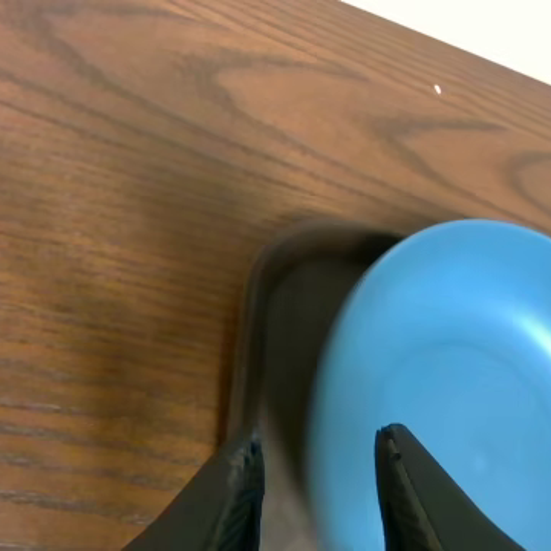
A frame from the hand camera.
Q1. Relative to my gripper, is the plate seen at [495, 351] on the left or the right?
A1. I'm going with right.

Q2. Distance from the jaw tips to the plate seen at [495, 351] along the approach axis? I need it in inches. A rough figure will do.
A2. 5 in forward.

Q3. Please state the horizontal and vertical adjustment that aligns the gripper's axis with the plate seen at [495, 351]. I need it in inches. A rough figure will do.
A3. Move the gripper 3 in right and 3 in down.

